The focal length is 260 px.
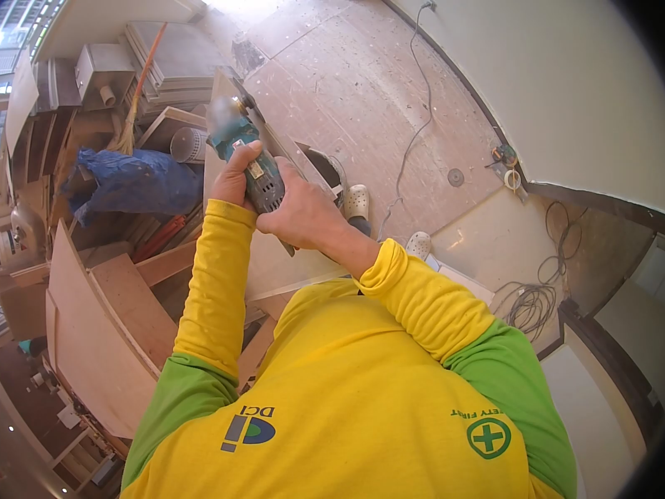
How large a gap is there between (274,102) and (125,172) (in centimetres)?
82.7

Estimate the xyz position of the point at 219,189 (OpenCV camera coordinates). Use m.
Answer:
(-0.144, -0.077, 0.301)

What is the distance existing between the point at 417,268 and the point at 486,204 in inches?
44.43

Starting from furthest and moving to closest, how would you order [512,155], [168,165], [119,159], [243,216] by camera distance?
[512,155], [168,165], [119,159], [243,216]

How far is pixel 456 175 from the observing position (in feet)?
3.616

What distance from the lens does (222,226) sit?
0.302m

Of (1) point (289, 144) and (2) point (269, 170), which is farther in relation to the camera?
(1) point (289, 144)

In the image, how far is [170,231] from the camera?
1.330 metres

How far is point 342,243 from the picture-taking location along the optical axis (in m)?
0.288

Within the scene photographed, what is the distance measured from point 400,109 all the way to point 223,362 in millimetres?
1223

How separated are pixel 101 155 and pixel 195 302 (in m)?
0.693

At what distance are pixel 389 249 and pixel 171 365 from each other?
32.2cm

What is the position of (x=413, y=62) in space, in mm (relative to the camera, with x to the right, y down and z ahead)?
(427, -921, 982)

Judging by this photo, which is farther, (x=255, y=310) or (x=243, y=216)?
(x=255, y=310)

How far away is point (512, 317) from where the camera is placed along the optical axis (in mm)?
1248

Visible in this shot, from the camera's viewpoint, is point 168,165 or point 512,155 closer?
point 168,165

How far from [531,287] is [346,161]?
128.8 centimetres

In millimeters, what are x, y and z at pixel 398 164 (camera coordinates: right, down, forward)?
(316, -400, 1153)

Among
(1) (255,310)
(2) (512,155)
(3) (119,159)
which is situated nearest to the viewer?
(3) (119,159)

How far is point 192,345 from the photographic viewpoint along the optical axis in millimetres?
291

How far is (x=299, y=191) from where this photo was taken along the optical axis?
30.5cm

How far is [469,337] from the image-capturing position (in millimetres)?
250

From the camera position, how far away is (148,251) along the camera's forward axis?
141.1cm
